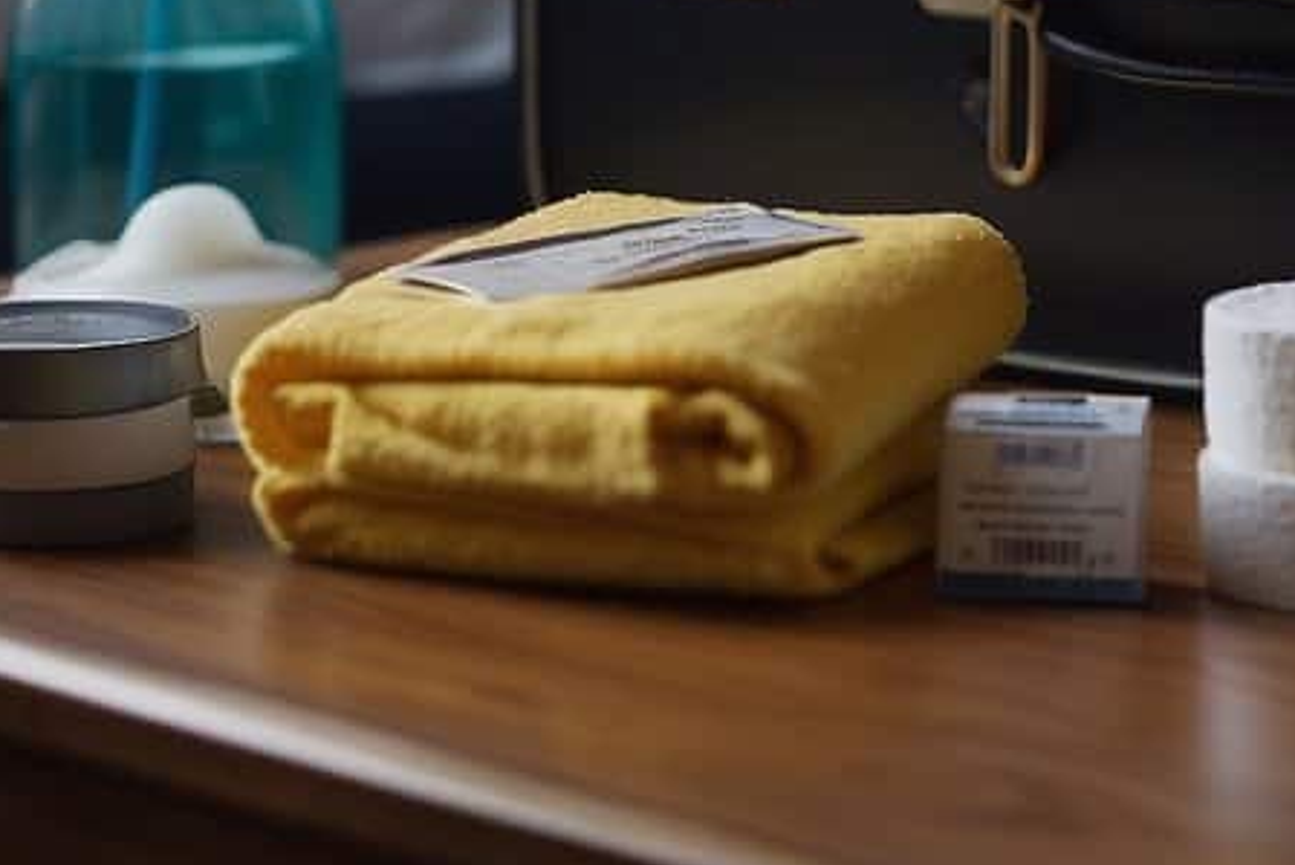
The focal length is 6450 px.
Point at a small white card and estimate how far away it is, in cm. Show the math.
Location: (628, 253)
Endpoints: (400, 276), (857, 229)
Span in pixels = √((857 − 400)² + (276 − 229)²) = 459 px
Actual span ≈ 10.2 cm
Depth = focal length × actual span ÷ span in pixels = 6450 × 10.2 ÷ 459 = 143.3 cm
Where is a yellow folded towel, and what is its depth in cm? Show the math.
Location: (631, 409)
Endpoints: (252, 452), (1018, 331)
Span in pixels = √((1018 − 252)² + (452 − 331)²) = 775 px
Actual span ≈ 16.4 cm
Depth = focal length × actual span ÷ span in pixels = 6450 × 16.4 ÷ 775 = 136.5 cm
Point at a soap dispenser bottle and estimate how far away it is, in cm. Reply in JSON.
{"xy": [174, 1], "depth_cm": 160.9}
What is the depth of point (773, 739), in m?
1.28
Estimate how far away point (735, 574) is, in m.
1.35
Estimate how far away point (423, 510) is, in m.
1.38
